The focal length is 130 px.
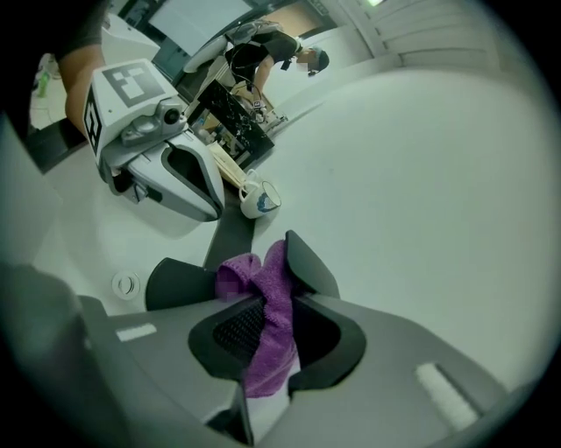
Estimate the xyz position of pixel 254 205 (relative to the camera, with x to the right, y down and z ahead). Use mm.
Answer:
(-67, -45, 323)

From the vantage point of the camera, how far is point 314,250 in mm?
217

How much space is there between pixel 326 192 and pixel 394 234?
16.3 cm

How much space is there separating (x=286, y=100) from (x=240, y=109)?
1122 millimetres

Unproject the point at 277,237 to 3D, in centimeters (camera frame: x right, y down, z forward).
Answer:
(-1.0, 3.2, 29.2)

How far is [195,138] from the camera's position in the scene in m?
0.13

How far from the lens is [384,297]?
0.12 meters

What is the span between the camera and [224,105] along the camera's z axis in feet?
1.69

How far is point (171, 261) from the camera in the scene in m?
0.07

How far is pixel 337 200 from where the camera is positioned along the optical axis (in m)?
0.25

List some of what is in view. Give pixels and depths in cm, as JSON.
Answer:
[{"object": "purple cloth", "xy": [262, 281], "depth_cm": 9.9}]

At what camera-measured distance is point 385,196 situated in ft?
0.61

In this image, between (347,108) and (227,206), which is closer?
(227,206)

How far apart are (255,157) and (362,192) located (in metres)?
0.69

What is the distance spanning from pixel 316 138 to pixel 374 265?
1.708 ft

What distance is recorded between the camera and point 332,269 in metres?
0.18

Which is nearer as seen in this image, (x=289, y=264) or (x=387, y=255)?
(x=289, y=264)
